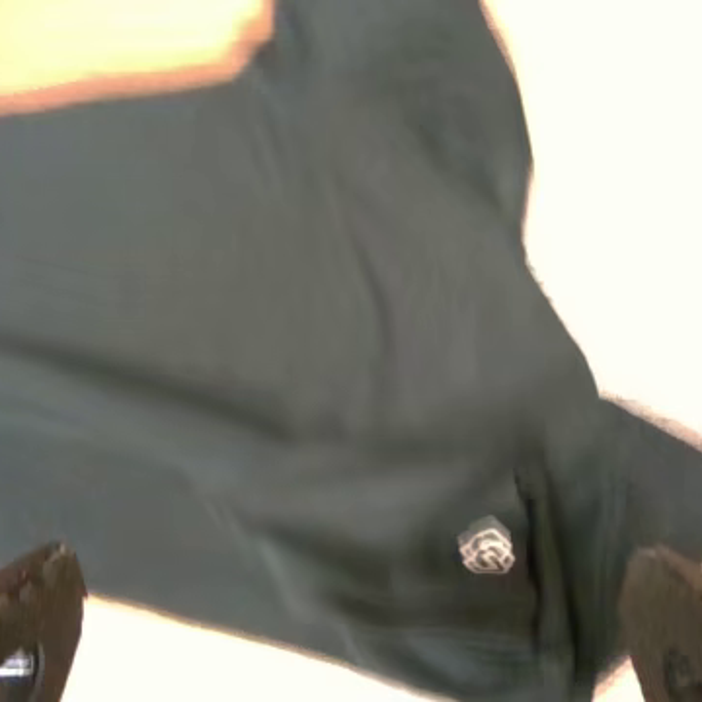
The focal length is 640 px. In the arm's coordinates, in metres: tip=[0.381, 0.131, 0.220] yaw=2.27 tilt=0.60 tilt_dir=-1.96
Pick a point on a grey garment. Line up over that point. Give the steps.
Grey garment: pixel (186, 348)
Going straight down, the gripper lands at: (492, 464)
Error right in the image ≈ -0.175 m
Error up in the image ≈ 0.061 m
Image right, in the arm's axes = (cos(yaw), sin(yaw)) = (cos(2.27), sin(2.27)) = (-0.644, 0.765)
Image up, in the arm's axes = (-sin(yaw), cos(yaw)) = (-0.765, -0.644)
Move = error right × image right + error up × image up = -0.175 × (-0.644, 0.765) + 0.061 × (-0.765, -0.644) = (0.066, -0.173) m
New position = tip + move = (0.381, 0.131) + (0.066, -0.173) = (0.447, -0.042) m
Distance to move = √(0.066² + (-0.173)²) = 0.185 m
Lined up before the move (within 0.02 m)? 0.185 ≥ 0.02, so no
